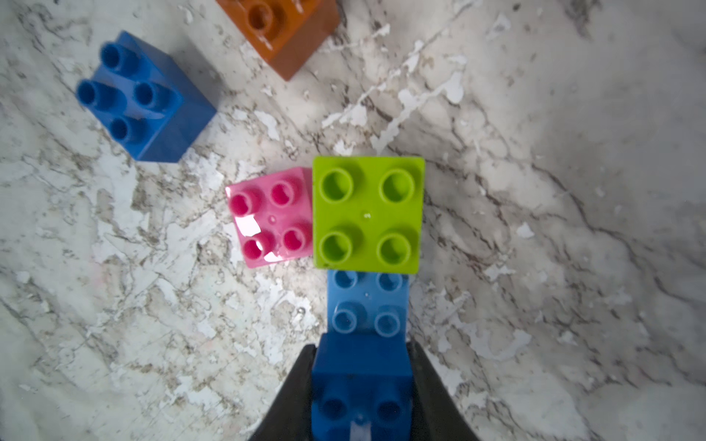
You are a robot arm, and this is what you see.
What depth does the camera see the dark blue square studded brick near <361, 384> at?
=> 68 mm
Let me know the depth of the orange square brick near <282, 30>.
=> 83 mm
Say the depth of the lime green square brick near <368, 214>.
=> 67 mm
